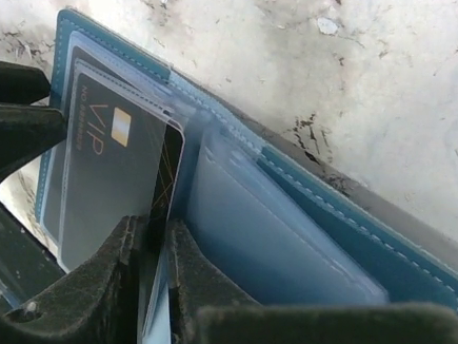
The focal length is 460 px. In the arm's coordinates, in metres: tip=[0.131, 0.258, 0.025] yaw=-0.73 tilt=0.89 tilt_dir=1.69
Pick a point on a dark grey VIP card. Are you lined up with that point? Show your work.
Dark grey VIP card: at (124, 145)
Going straight down, the gripper lands at: (156, 226)
Error right in the picture ~ -0.013 m
Error up in the picture ~ 0.025 m
Picture right, in the arm's axes = (cos(yaw), sin(yaw)) = (cos(-0.73), sin(-0.73)) = (0.745, -0.667)
Picture up, in the arm's axes = (-sin(yaw), cos(yaw)) = (0.667, 0.745)
Move = error right * picture right + error up * picture up = -0.013 * (0.745, -0.667) + 0.025 * (0.667, 0.745) = (0.007, 0.027) m
Target = tip + move = (0.131, 0.258) + (0.007, 0.027) = (0.138, 0.285) m
Length of the move = sqrt(0.007**2 + 0.027**2) = 0.028 m
Lined up (within 0.02 m)? 0.028 >= 0.02, so no
